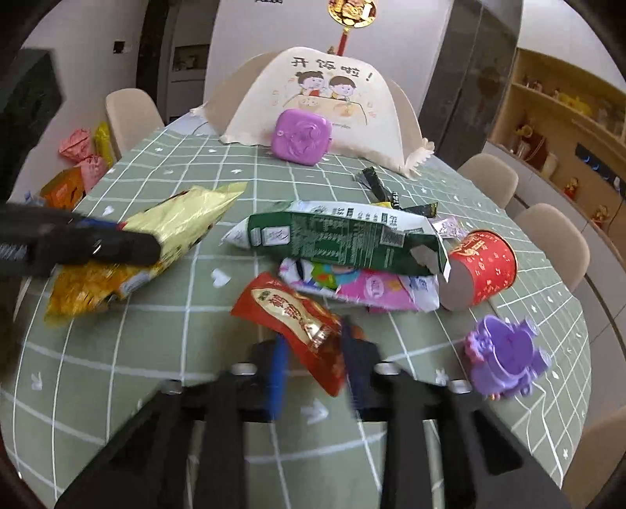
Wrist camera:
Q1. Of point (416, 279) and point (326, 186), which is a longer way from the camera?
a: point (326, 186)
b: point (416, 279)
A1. a

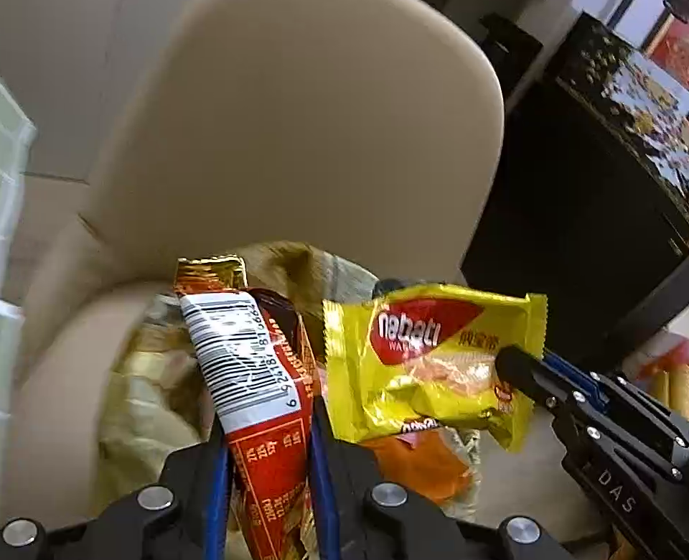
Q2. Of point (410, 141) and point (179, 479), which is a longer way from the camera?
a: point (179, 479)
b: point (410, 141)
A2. b

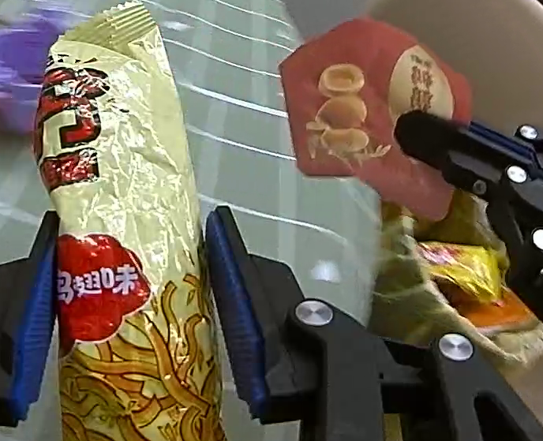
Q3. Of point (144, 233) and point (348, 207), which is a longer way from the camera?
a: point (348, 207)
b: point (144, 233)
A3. a

